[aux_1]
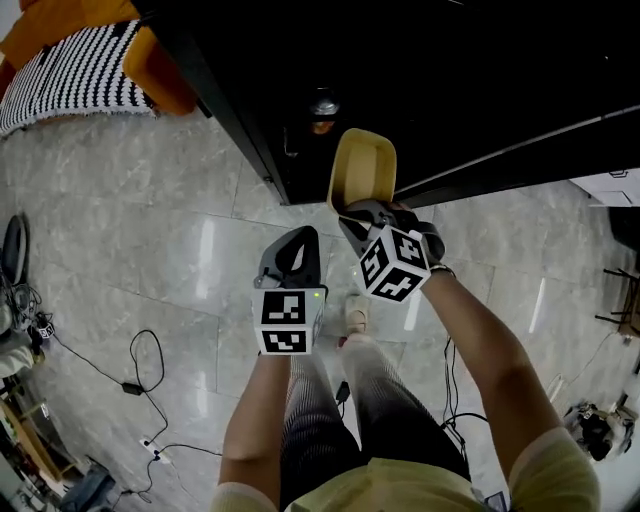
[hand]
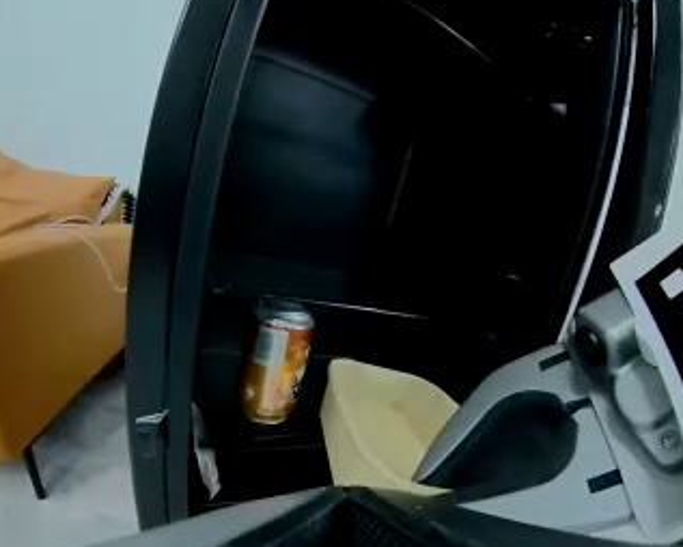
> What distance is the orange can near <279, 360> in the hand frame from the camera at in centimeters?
around 28 centimetres
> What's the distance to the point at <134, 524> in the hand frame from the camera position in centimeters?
around 48 centimetres
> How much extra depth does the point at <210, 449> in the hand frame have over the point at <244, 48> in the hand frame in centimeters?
around 12 centimetres
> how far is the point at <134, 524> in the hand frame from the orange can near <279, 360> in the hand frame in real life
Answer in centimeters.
around 61 centimetres
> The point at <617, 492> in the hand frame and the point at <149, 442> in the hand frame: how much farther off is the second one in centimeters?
around 7 centimetres
